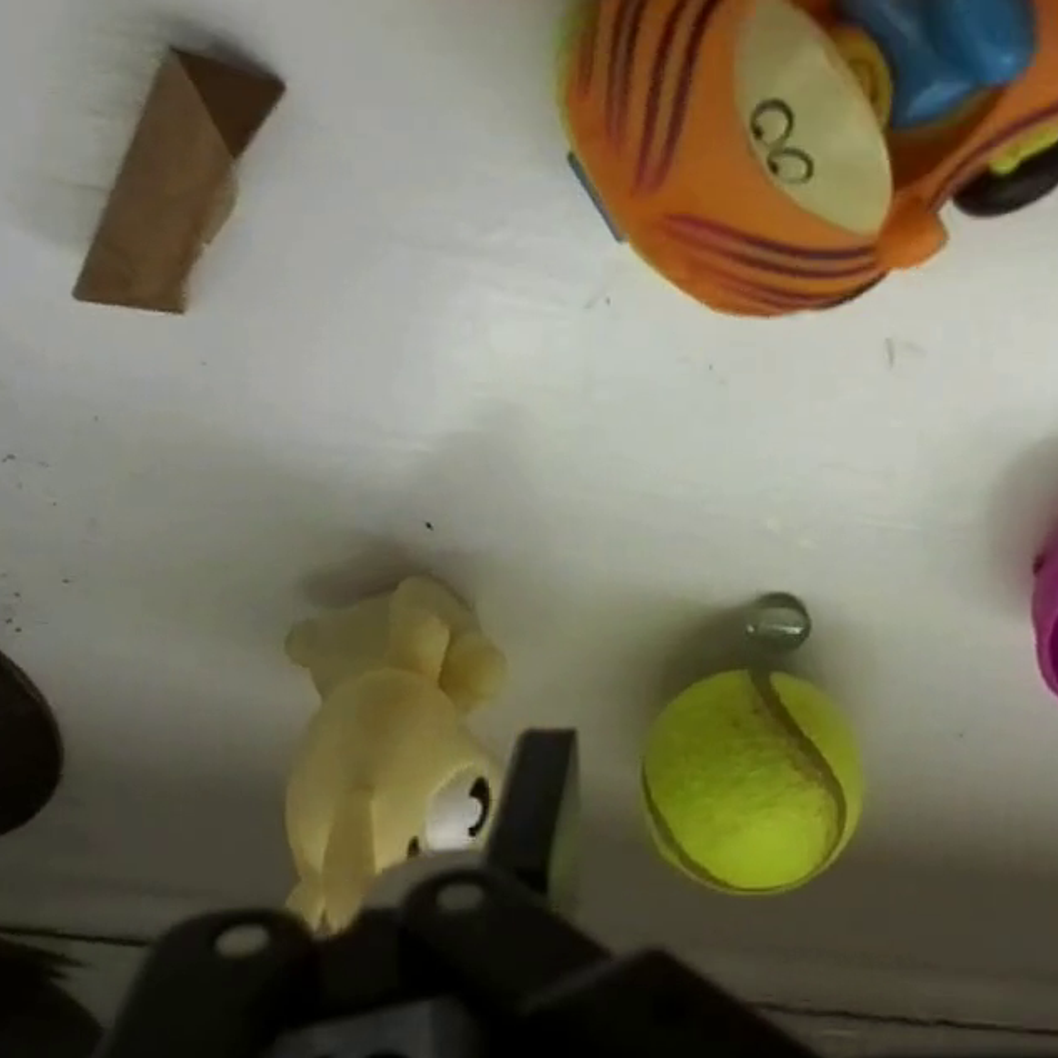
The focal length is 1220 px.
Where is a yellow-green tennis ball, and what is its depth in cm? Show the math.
Position in the image: (753, 761)
Endpoints: (753, 671), (753, 893)
Apparent span = 893 - 671 = 222 px
Real span ≈ 6.1 cm
Depth = focal length * real span / apparent span = 1220 * 6.1 / 222 = 33.5 cm
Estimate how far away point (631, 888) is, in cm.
42.2
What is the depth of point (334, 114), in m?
0.28
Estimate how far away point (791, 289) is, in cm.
24.8
